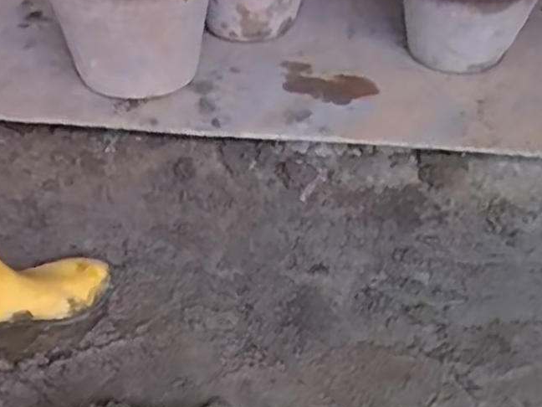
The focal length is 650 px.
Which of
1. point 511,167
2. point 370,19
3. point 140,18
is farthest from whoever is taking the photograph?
point 370,19

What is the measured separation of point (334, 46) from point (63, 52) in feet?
1.467

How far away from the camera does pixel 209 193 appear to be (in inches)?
38.70

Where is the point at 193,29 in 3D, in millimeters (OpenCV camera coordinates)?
(-114, -252, 981)

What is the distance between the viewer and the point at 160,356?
3.064 ft

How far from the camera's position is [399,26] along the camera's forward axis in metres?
1.169

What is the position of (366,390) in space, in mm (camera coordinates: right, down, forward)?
(139, 272, 933)

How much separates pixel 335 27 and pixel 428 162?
311mm

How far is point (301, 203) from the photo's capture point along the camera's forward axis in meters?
0.984

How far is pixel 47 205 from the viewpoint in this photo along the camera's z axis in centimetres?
100.9

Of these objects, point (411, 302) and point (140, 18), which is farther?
point (411, 302)

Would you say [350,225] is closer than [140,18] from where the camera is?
No

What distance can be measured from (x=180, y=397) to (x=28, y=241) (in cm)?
35.5

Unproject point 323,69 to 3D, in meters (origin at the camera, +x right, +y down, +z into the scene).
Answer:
(0.083, -0.213, 1.074)

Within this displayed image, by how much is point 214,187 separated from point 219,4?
310 mm

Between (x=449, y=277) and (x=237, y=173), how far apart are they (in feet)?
1.219

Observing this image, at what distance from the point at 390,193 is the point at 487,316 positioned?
0.246 m

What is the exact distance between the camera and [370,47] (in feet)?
3.760

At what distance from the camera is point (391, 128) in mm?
982

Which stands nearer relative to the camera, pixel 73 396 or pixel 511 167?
pixel 73 396

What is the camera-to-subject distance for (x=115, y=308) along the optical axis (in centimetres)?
97.7

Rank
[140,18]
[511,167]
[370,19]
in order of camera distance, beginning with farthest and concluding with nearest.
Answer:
[370,19], [511,167], [140,18]

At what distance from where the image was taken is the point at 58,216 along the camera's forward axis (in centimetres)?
101.1
